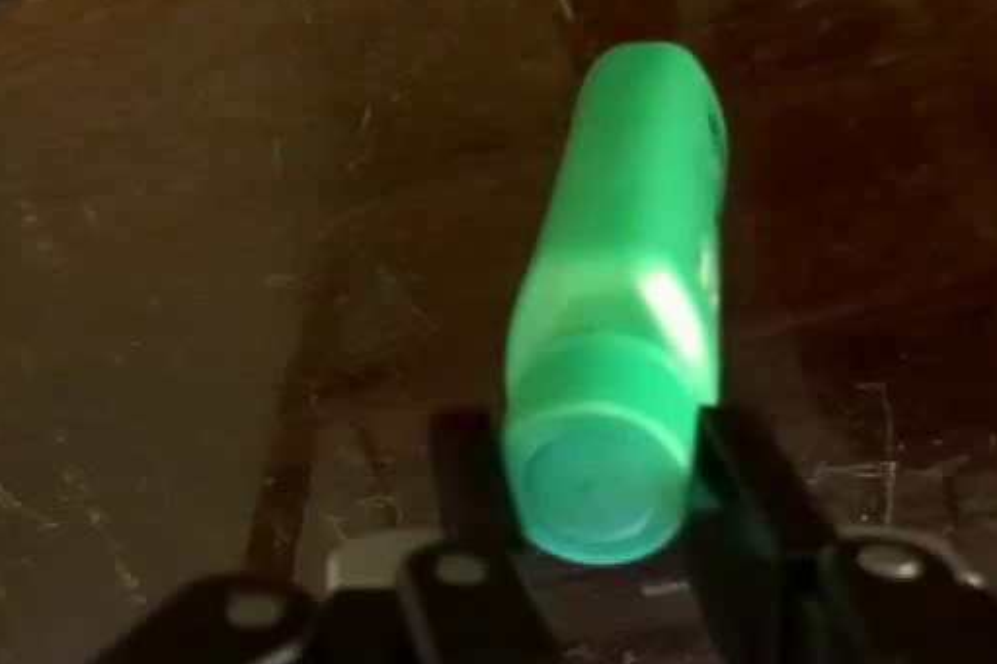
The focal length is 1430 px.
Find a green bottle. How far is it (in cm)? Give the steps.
Pixel: (615, 303)
Endpoints: (518, 299), (717, 307)
Apparent size = √((717 − 518)² + (307 − 299)²) = 199 px
Real size ≈ 2.5 cm
Distance = focal length × real size ÷ apparent size = 1430 × 2.5 ÷ 199 = 18.0 cm
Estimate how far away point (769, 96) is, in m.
0.28
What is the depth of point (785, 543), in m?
0.14
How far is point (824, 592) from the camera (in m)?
0.12
